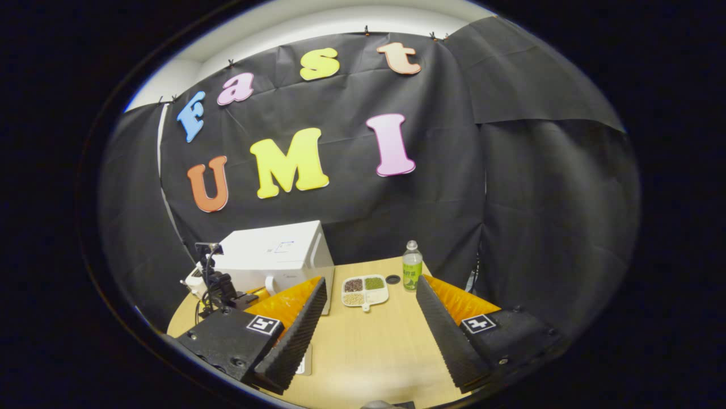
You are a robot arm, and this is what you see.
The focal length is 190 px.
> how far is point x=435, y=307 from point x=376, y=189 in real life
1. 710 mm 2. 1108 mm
1
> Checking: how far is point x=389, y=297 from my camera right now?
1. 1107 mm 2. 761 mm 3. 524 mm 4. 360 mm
3
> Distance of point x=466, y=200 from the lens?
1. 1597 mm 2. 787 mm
2
